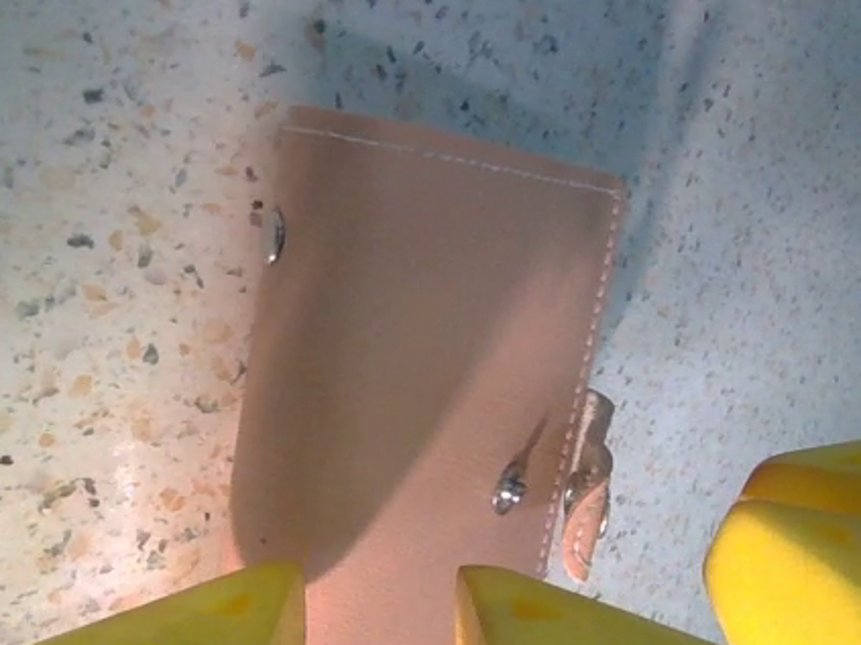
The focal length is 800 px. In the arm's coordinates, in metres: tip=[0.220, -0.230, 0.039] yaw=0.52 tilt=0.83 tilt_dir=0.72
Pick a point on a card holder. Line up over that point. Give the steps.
Card holder: at (420, 403)
Where the gripper would land: (227, 511)
Error right in the picture: about 0.041 m
Error up in the picture: about 0.004 m
Picture right, in the arm's axes = (cos(yaw), sin(yaw)) = (cos(0.52), sin(0.52)) = (0.868, 0.497)
Picture up, in the arm's axes = (-sin(yaw), cos(yaw)) = (-0.497, 0.868)
Move = error right * picture right + error up * picture up = 0.041 * (0.868, 0.497) + 0.004 * (-0.497, 0.868) = (0.034, 0.024) m
New position = tip + move = (0.220, -0.230) + (0.034, 0.024) = (0.254, -0.206) m
Distance to move = sqrt(0.034^2 + 0.024^2) = 0.042 m
Lined up before moving (within 0.02 m)? 0.042 >= 0.02, so no
